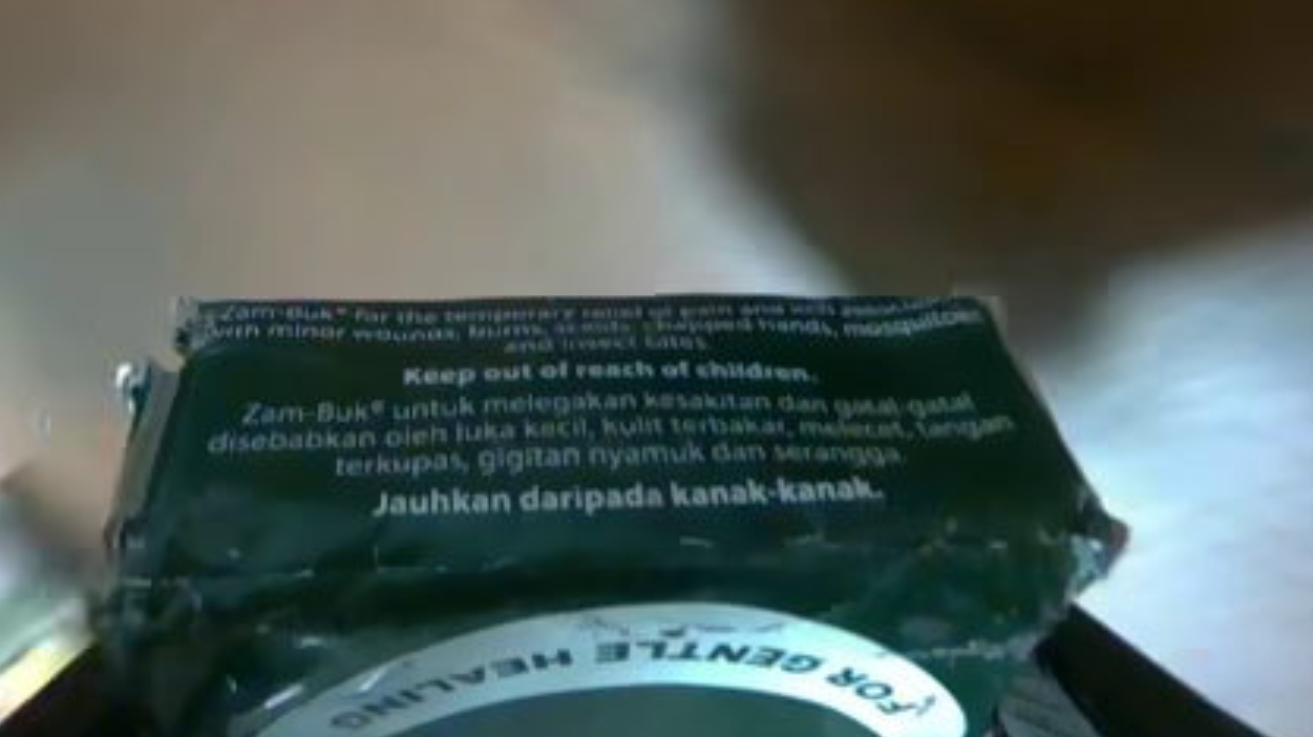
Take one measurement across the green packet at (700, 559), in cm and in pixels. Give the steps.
Physical size ≈ 6.0 cm
Endpoints: (111, 563), (1112, 557)
Size in the image = √((1112 - 111)² + (563 - 557)²) = 1001 px
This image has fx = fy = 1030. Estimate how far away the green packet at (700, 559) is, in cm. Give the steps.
Depth = focal length × physical size / size in the image = 1030 × 6.0 / 1001 = 6.2 cm
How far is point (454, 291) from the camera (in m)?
0.168
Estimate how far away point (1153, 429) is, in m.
0.105
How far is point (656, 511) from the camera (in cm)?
6.1
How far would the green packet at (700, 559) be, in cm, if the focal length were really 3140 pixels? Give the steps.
Depth = focal length × physical size / size in the image = 3140 × 6.0 / 1001 = 18.8 cm
